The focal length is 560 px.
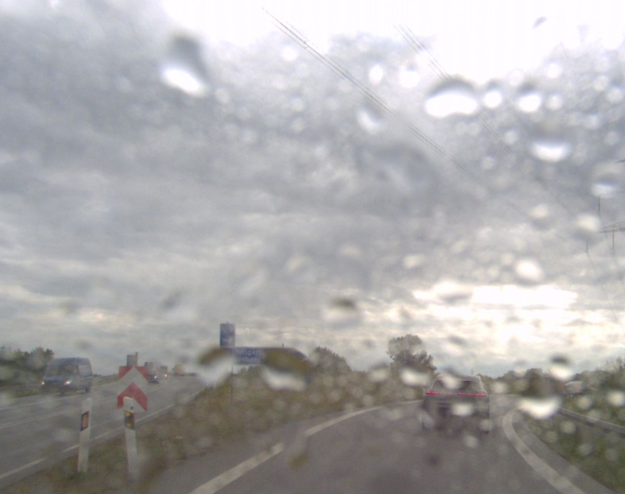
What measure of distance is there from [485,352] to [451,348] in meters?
0.85

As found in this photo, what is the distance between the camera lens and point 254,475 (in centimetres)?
757

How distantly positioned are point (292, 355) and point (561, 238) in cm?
1561

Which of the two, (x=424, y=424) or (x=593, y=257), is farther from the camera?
(x=424, y=424)

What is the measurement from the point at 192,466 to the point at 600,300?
6807 millimetres

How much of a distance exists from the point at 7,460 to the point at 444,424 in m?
8.86

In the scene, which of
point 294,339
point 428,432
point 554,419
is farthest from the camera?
point 294,339

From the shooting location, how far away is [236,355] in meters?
22.6

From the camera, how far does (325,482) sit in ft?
23.0

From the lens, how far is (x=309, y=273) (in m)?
23.1

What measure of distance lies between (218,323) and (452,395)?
12.5 m

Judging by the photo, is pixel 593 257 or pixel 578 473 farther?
pixel 593 257

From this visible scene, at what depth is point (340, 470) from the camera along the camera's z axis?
7.94 m

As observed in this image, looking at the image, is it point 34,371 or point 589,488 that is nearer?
point 589,488

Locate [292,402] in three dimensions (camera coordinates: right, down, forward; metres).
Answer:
(-0.85, 6.94, 24.83)

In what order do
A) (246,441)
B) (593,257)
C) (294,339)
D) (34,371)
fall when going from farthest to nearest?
1. (294,339)
2. (246,441)
3. (34,371)
4. (593,257)

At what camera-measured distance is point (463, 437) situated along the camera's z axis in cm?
1251

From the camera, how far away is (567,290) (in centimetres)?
855

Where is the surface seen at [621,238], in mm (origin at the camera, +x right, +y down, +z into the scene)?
(4457, -144, 7689)

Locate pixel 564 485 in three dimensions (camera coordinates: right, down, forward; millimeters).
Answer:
(3419, 3131, 6707)

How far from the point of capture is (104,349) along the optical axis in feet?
31.0

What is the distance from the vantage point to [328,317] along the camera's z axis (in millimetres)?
23002

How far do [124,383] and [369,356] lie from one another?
47.0 ft
